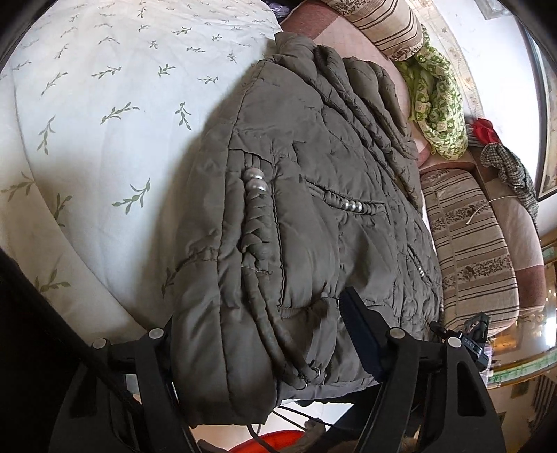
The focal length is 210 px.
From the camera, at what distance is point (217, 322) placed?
2.99 inches

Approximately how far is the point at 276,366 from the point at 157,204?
0.105 m

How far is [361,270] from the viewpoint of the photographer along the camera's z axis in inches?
6.80

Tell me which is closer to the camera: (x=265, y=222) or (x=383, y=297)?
(x=265, y=222)

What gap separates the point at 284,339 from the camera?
86mm

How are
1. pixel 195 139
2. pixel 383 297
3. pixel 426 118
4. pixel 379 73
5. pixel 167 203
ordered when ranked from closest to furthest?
pixel 167 203
pixel 195 139
pixel 383 297
pixel 379 73
pixel 426 118

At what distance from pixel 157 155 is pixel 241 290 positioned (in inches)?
3.80

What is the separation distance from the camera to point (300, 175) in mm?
152

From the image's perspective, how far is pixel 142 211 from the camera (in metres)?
0.101

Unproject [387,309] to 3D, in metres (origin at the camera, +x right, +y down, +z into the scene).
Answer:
(0.114, 0.079, 0.190)

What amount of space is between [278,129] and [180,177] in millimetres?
82

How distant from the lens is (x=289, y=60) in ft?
0.720

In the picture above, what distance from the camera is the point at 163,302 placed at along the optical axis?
0.322 ft

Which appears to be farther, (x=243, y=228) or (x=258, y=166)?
(x=258, y=166)

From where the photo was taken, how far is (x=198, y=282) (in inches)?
3.20

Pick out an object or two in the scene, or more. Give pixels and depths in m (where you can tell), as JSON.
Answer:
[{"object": "green patterned cloth", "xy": [439, 100], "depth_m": 0.479}, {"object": "white bedspread", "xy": [87, 104]}, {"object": "jacket", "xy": [313, 195]}]

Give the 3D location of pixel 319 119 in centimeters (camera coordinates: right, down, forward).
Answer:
(4.9, -13.2, 22.0)

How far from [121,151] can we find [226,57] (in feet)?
0.636
